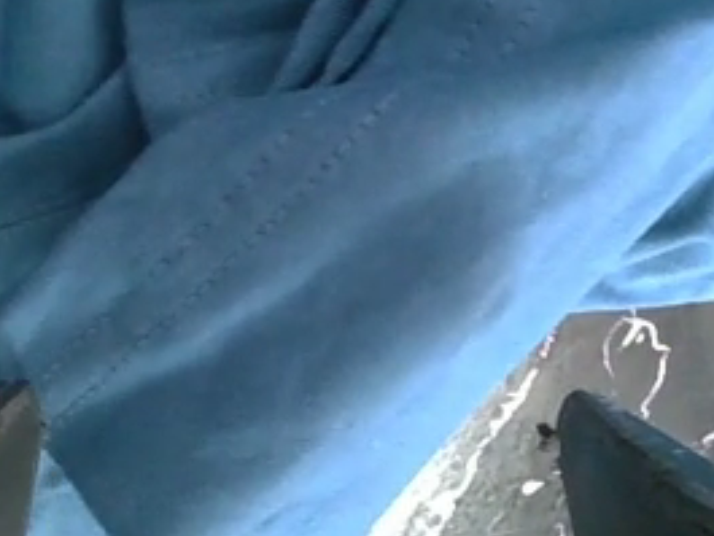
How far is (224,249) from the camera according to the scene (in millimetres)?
137

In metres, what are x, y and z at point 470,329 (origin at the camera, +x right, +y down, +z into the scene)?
(0.016, 0.009, 0.154)

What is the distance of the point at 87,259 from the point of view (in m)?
0.137

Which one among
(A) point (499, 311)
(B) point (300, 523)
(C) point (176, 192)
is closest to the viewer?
(C) point (176, 192)

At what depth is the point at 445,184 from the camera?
14.2 centimetres

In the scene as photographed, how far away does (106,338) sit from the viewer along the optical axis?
0.453ft

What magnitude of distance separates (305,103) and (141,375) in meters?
0.043

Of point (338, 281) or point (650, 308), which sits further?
point (650, 308)

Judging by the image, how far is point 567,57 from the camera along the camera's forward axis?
0.144 m

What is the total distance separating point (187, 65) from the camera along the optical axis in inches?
6.00

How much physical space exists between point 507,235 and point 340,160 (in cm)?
2.7

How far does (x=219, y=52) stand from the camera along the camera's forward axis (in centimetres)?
15.3

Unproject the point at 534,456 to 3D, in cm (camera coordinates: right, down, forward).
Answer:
(4.9, 5.2, 29.1)

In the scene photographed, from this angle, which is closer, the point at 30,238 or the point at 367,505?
the point at 30,238

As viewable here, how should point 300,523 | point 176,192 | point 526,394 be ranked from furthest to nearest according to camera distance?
point 526,394, point 300,523, point 176,192

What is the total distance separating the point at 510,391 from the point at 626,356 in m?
0.037

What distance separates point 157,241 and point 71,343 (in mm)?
18

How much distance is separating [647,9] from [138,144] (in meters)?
0.077

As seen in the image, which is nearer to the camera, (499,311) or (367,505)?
(499,311)

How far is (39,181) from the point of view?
0.510ft

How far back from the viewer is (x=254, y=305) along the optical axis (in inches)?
5.53

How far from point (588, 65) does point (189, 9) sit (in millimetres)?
56

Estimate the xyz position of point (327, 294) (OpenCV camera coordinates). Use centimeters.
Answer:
(-0.4, 0.4, 14.3)
